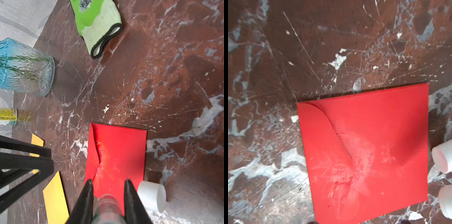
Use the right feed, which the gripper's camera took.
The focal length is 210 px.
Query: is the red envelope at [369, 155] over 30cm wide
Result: No
